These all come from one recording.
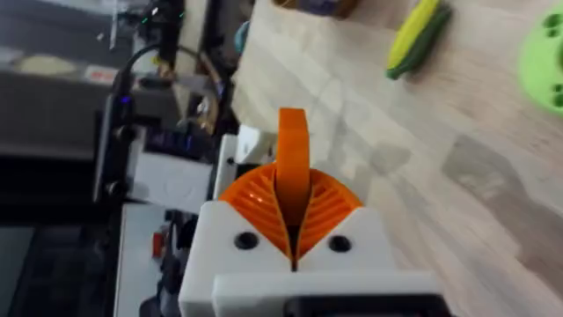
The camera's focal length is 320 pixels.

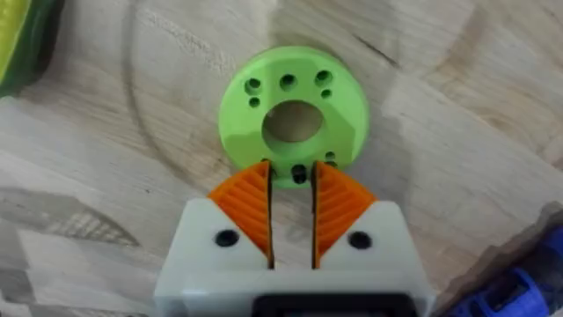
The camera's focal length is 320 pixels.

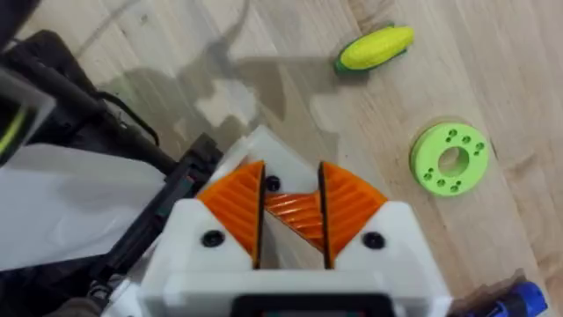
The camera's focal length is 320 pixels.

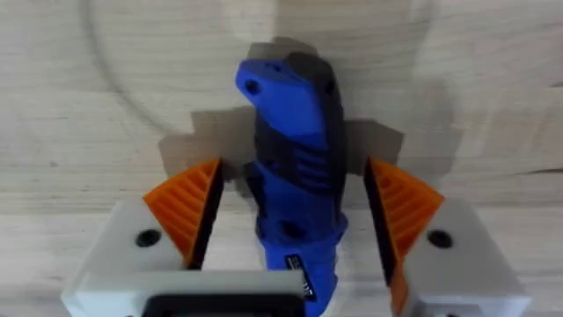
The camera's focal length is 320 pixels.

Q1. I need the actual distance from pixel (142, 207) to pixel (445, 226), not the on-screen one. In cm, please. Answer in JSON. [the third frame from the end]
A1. {"result_cm": 23.4}

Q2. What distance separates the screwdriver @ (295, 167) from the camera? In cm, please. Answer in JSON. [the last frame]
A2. {"result_cm": 15.6}

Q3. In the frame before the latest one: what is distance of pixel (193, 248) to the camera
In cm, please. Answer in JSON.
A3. {"result_cm": 11.9}

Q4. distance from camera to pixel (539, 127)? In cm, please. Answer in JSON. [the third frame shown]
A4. {"result_cm": 39.3}

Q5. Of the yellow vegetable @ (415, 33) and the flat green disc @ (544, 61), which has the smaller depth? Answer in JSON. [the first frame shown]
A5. {"result": "flat green disc"}

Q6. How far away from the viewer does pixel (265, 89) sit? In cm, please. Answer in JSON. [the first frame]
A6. {"result_cm": 74.7}

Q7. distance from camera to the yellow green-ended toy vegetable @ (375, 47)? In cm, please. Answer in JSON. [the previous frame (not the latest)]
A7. {"result_cm": 33.1}

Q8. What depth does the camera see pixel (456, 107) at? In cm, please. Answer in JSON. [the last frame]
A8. {"result_cm": 18.1}

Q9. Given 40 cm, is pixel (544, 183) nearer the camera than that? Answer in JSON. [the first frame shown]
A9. {"result": true}

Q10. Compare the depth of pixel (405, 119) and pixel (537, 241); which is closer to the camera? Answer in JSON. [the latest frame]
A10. {"result": "pixel (405, 119)"}

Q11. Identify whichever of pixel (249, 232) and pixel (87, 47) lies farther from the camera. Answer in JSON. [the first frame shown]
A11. {"result": "pixel (87, 47)"}

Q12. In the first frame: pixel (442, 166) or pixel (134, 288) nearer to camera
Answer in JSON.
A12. {"result": "pixel (442, 166)"}

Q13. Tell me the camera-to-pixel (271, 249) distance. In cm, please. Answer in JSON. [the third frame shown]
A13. {"result_cm": 41.5}

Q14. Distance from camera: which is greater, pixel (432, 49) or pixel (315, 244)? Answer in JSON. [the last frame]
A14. {"result": "pixel (315, 244)"}

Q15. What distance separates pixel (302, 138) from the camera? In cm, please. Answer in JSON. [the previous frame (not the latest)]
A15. {"result_cm": 38.1}

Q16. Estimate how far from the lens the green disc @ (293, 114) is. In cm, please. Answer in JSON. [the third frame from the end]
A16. {"result_cm": 20.1}

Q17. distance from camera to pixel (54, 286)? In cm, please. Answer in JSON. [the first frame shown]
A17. {"result_cm": 341.9}

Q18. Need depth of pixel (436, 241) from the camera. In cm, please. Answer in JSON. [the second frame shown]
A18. {"result_cm": 26.0}

